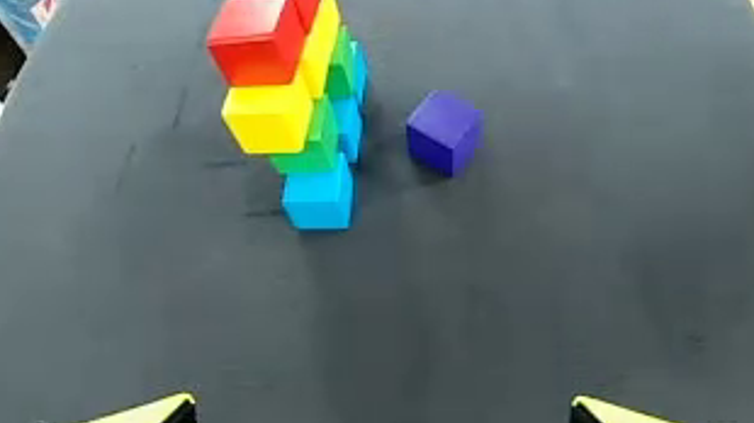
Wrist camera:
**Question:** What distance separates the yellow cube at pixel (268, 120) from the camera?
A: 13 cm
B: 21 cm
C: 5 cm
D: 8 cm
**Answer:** B

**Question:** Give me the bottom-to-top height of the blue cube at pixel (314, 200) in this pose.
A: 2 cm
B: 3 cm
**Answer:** B

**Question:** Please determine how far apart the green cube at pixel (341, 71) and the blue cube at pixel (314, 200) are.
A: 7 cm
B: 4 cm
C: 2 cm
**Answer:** A

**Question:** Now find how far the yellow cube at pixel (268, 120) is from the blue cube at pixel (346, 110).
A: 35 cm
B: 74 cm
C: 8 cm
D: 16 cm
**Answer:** C

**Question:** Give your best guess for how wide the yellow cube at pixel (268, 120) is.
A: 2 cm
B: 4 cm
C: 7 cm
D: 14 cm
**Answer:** B

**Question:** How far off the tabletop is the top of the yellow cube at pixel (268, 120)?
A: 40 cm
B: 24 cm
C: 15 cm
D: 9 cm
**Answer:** D

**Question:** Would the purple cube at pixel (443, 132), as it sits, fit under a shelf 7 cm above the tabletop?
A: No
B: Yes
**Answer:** B

